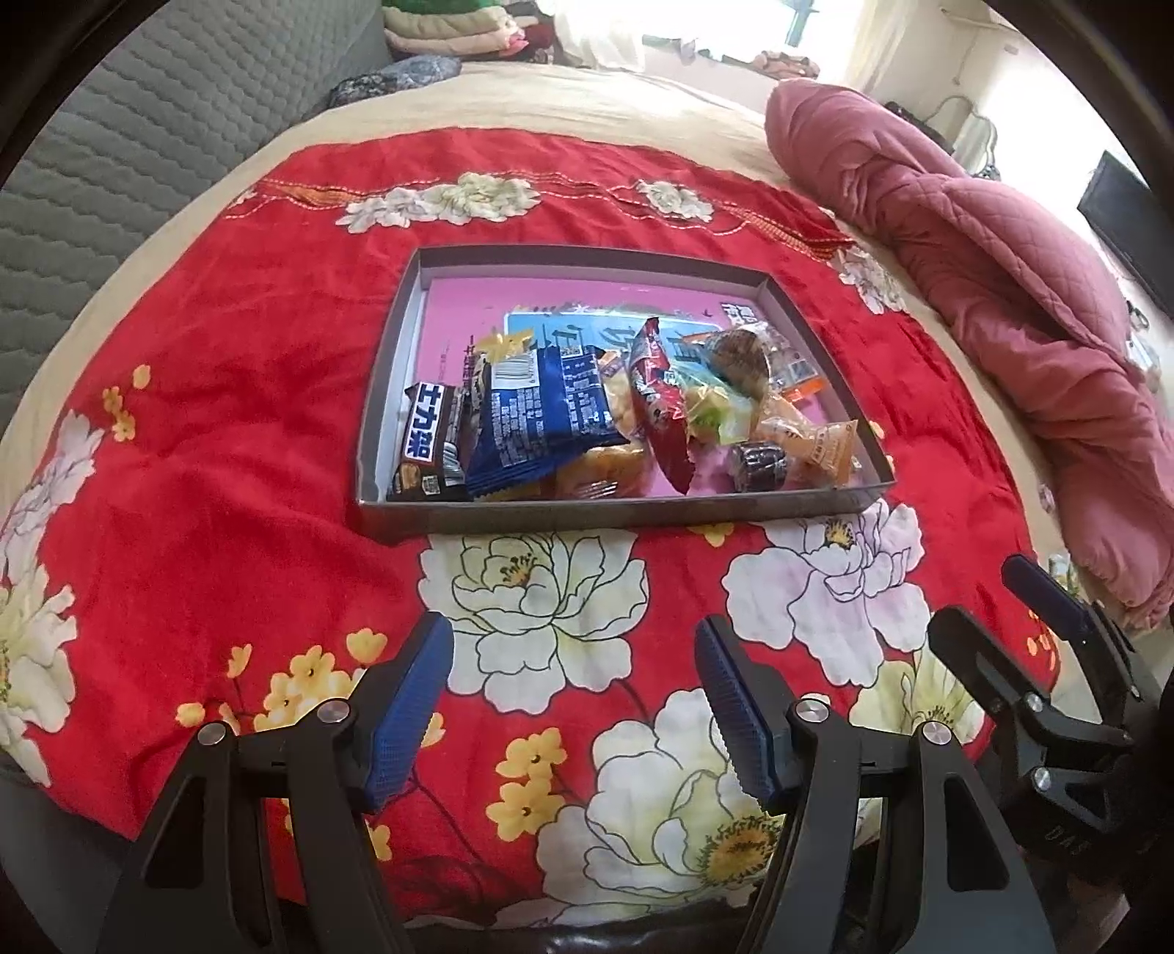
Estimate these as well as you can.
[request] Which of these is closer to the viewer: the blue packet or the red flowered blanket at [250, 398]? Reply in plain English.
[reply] It looks like the blue packet is nearer.
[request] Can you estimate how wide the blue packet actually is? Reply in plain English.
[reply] My estimate is 0.059 metres.
